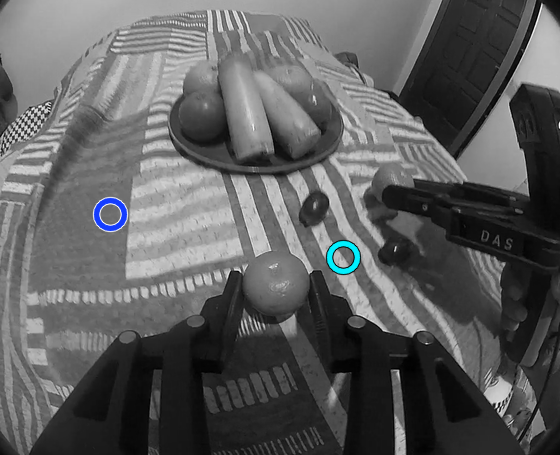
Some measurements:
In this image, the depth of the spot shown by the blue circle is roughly fifteen centimetres.
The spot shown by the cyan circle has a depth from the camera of sixteen centimetres.
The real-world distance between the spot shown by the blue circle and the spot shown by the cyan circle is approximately nineteen centimetres.
